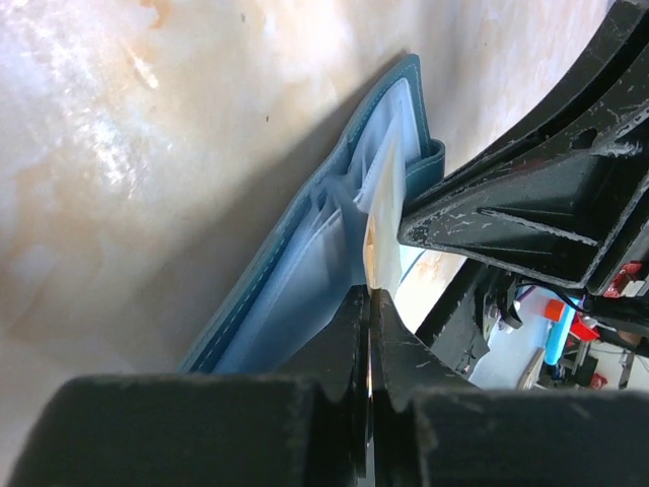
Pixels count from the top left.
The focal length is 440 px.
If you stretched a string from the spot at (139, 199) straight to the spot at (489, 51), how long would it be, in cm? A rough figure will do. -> I get 21 centimeters.
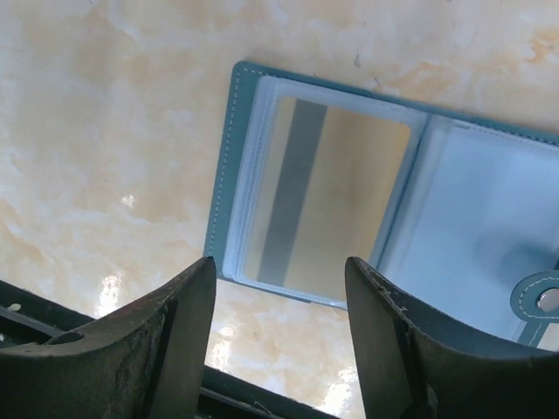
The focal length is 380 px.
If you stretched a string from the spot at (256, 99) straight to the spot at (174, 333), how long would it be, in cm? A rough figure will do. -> I get 11 centimeters.
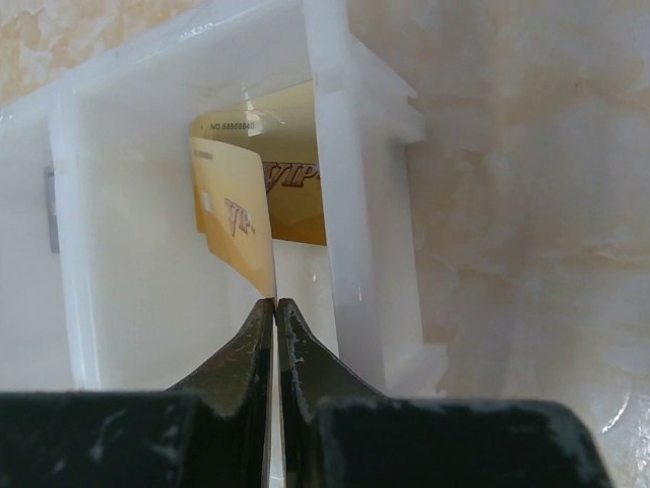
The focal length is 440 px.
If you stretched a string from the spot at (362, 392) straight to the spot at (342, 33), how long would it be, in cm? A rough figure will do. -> I get 9 centimeters.
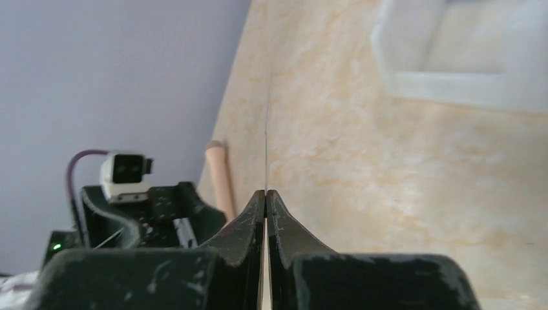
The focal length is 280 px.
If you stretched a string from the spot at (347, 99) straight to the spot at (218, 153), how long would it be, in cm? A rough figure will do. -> I get 37 centimeters.
